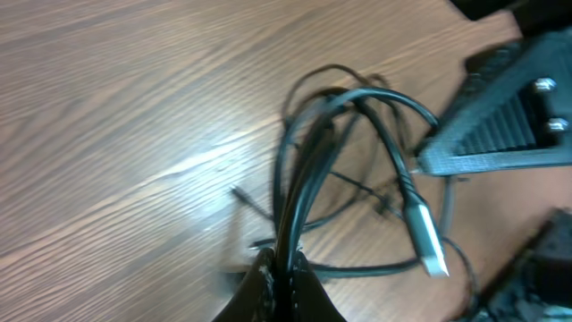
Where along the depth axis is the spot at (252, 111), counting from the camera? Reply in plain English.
Roughly 0.384 meters from the viewpoint.
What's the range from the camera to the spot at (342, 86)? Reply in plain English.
I'd estimate 0.433 meters.
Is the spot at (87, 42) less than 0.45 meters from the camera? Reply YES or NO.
YES.
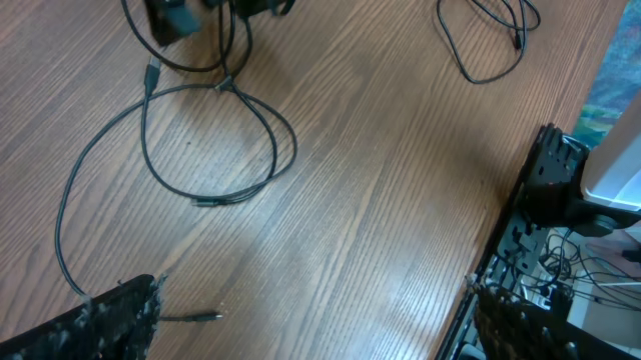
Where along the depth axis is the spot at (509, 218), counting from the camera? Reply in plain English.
Roughly 0.481 meters from the viewpoint.
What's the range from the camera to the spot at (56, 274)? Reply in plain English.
I'd estimate 0.352 meters.
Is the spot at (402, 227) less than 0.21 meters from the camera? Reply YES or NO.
NO.
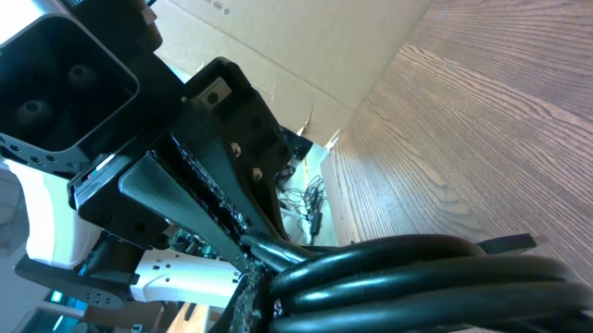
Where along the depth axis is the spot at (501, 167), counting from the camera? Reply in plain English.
Roughly 0.392 meters from the viewpoint.
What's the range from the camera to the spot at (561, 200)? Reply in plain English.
I'd estimate 0.314 meters.
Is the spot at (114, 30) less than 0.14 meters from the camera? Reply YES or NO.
YES.
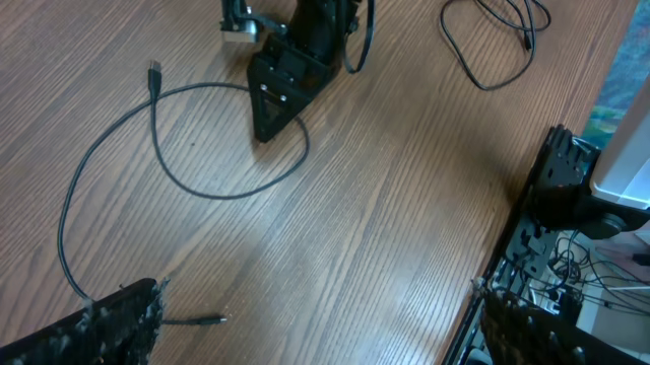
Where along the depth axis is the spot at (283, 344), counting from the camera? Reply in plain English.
Roughly 0.400 meters from the viewpoint.
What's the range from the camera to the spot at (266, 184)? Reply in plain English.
I'd estimate 0.422 meters.
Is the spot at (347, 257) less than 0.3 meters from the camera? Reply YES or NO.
NO.
